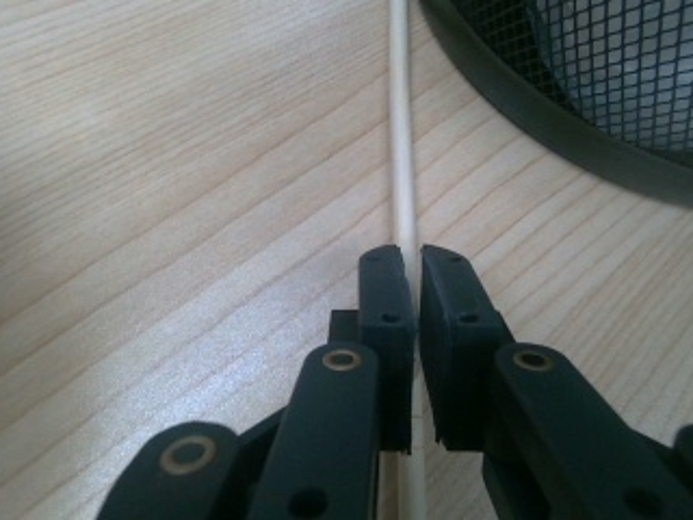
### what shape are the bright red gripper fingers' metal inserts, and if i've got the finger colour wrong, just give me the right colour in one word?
black

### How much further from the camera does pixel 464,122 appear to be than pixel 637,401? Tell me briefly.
Roughly 0.023 metres farther from the camera.

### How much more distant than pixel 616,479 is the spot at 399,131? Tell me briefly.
Roughly 0.081 metres.

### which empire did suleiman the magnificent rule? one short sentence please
he ruled the ottoman empire.

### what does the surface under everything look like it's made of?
light wood or wood laminate

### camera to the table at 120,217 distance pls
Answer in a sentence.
It's about 0.121 metres away.

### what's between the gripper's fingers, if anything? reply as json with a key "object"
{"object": "thin whitish stick"}

